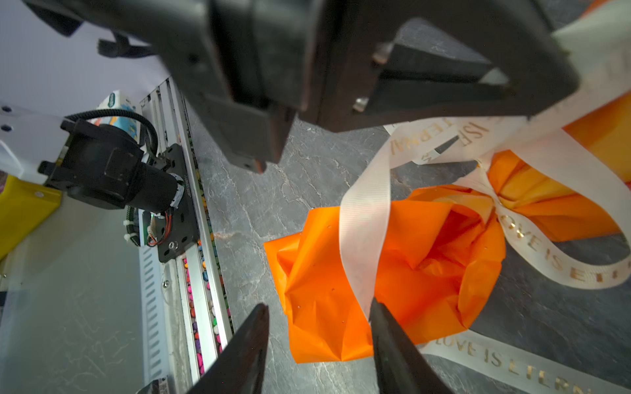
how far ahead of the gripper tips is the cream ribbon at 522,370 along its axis 2.7 centimeters or so.
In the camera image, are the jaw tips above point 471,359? Yes.
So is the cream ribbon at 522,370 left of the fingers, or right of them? Right, no doubt.
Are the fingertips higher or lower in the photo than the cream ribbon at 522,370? In the photo, the fingertips appear higher than the cream ribbon at 522,370.
